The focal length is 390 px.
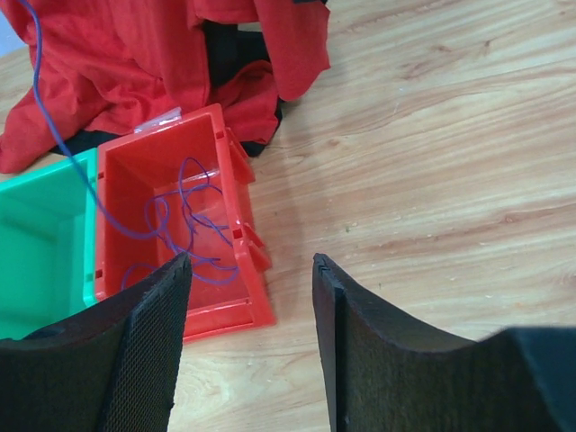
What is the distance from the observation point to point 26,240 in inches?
14.42

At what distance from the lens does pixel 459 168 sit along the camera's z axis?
329mm

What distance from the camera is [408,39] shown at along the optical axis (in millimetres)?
394

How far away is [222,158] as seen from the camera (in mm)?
298

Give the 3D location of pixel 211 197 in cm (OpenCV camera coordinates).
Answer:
(-7.6, -1.8, 37.6)

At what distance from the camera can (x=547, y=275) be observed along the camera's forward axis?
28.3cm

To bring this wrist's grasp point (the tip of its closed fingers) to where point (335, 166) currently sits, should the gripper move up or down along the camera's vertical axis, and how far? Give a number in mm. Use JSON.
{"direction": "up", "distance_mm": 65}

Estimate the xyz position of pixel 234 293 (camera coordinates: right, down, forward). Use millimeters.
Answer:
(-47, 67, 332)

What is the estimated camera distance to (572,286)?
0.276 metres

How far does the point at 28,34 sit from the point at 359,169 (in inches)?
17.29

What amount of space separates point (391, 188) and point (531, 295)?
0.128 metres

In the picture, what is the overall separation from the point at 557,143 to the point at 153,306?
0.341 m

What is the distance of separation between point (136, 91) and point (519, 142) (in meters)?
0.389

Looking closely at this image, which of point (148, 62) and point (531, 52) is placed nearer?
point (531, 52)

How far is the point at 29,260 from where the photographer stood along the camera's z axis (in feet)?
1.190

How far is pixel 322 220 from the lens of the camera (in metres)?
0.342

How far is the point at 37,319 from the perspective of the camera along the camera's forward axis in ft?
1.154

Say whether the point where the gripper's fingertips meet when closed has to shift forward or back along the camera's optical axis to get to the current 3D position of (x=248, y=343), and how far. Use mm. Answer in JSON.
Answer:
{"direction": "forward", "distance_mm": 168}

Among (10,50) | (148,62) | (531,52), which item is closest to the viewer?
(531,52)

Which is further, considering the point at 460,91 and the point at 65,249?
the point at 65,249

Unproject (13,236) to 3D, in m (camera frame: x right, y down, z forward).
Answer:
(-0.261, 0.019, 0.352)

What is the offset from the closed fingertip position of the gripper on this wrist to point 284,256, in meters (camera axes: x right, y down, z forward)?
(0.010, 0.017, 0.189)

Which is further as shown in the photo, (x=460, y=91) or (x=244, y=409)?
(x=460, y=91)

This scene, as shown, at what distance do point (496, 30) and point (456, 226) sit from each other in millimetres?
203

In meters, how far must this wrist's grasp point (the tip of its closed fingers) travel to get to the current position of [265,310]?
0.146

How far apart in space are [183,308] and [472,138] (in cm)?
29.6

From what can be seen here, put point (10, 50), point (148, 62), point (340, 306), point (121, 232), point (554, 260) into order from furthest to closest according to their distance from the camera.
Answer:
point (10, 50) → point (148, 62) → point (121, 232) → point (554, 260) → point (340, 306)
